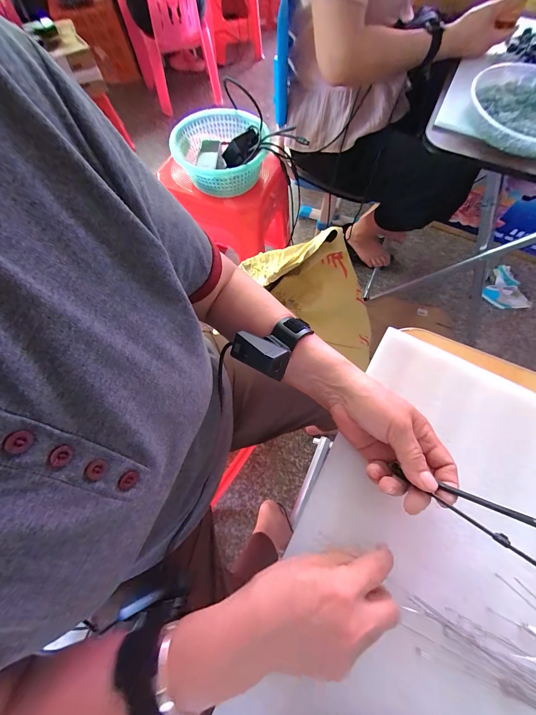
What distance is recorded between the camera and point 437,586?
0.256 meters

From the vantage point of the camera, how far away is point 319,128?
29.58 inches

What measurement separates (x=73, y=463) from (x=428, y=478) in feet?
0.874

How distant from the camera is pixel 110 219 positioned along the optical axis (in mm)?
170

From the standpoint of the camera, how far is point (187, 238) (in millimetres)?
258

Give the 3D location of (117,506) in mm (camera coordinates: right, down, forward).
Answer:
(-102, 101, 184)

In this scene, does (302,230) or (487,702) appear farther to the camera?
(302,230)

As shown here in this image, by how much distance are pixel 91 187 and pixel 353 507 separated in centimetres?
34.0

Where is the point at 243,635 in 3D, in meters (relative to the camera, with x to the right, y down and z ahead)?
(-0.017, 0.200, 0.196)

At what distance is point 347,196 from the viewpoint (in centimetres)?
86.8

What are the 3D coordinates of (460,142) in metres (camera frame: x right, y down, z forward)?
(0.381, -0.424, 0.538)

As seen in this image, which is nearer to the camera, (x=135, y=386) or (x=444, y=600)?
(x=135, y=386)

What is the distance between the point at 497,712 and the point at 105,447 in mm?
378

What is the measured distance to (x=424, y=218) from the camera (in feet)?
2.917

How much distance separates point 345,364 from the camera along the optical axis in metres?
0.289

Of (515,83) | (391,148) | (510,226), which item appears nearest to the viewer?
(515,83)

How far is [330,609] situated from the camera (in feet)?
0.638

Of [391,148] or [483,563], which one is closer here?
[483,563]

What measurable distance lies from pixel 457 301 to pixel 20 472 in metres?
1.557

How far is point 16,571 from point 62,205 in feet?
0.672

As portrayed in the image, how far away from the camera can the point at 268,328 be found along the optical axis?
1.077 ft

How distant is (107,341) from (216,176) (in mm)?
636

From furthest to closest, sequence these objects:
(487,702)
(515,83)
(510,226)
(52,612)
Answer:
(510,226) > (515,83) > (487,702) > (52,612)
